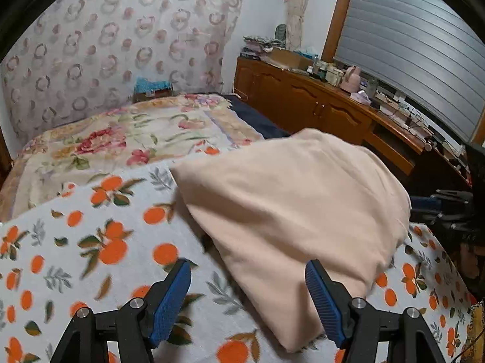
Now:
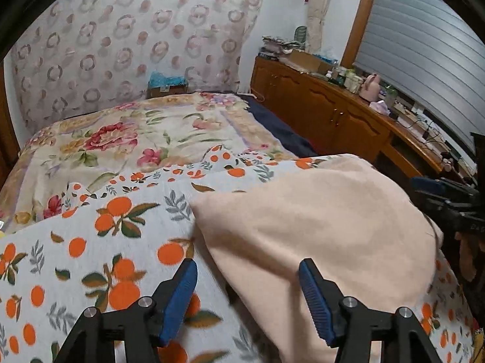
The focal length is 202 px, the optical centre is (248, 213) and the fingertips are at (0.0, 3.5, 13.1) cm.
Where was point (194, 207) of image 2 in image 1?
[173, 170]
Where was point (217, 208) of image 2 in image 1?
[192, 168]
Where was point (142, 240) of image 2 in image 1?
[131, 207]
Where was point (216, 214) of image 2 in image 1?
[192, 174]
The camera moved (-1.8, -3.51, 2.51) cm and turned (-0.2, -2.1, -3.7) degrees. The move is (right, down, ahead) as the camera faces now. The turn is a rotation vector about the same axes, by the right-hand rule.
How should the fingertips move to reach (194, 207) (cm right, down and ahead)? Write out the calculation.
In image 1: (173, 170)
Lens distortion: small
With the camera's turn undone = (173, 170) rotated by (0.2, 2.1, 3.7) degrees = (184, 165)
Disparity in y = 165 − 207 = -42 px
Pixels from centre = 165 − 213 = -48 px
Depth = (focal length × move down − pixels from centre × move ahead) / disparity = (202 × (-3.51) − (-48) × 2.51) / (-42) = (-709.02 − (-120.48)) / (-42) = -588.54 / (-42) = 14.0 cm
Right of the camera = (x − centre x) × depth / focal length = (194 − 248) × 14.0 / 202 = -3.7 cm
Down from the camera = (y − centre y) × depth / focal length = (207 − 213) × 14.0 / 202 = -0.4 cm
Offset = (right, down, depth) − fingertips = (-3.7, -0.4, 14.0) − (0.0, 3.5, 13.1) = (-3.7, -3.9, 0.9) cm
Between the fingers? no
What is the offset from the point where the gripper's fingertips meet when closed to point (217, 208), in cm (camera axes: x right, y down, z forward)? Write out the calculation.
In image 1: (192, 168)
Lens distortion: small
With the camera's turn undone = (192, 168) rotated by (0.2, 2.1, 3.7) degrees = (203, 164)
Disparity in y = 164 − 208 = -44 px
Pixels from centre = 164 − 213 = -49 px
Depth = (focal length × move down − pixels from centre × move ahead) / disparity = (202 × (-3.51) − (-49) × 2.51) / (-44) = (-709.02 − (-122.99)) / (-44) = -586.03 / (-44) = 13.3 cm
Right of the camera = (x − centre x) × depth / focal length = (217 − 248) × 13.3 / 202 = -2.0 cm
Down from the camera = (y − centre y) × depth / focal length = (208 − 213) × 13.3 / 202 = -0.3 cm
Offset = (right, down, depth) − fingertips = (-2.0, -0.3, 13.3) − (0.0, 3.5, 13.1) = (-2.0, -3.8, 0.2) cm
Between the fingers? no
